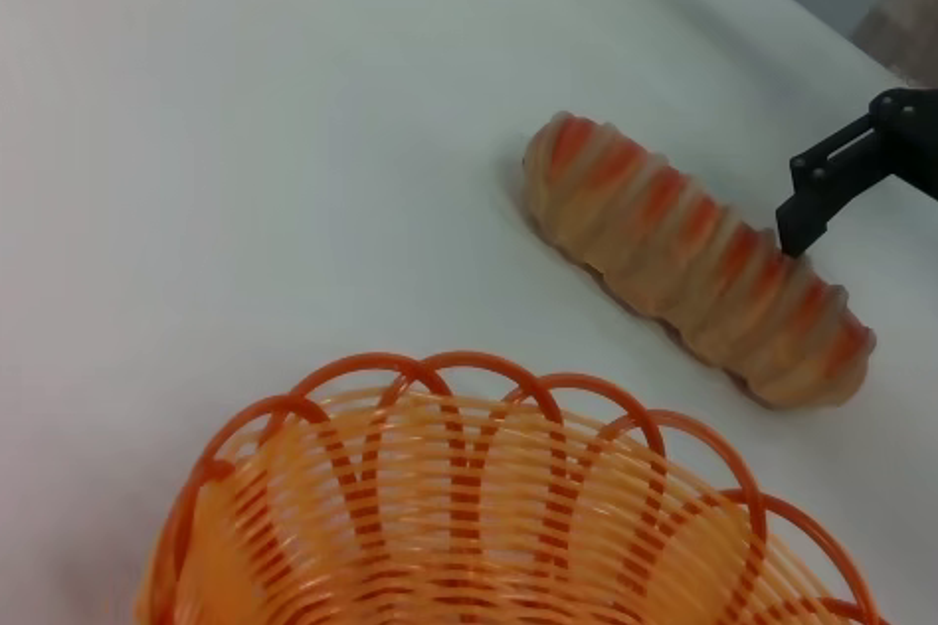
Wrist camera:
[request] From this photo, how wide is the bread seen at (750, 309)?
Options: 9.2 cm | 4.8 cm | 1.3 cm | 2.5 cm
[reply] 4.8 cm
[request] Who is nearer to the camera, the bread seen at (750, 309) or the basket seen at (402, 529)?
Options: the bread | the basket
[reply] the basket
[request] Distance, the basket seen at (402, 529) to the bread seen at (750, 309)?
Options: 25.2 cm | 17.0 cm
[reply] 17.0 cm
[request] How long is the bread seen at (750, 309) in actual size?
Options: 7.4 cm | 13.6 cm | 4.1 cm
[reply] 13.6 cm
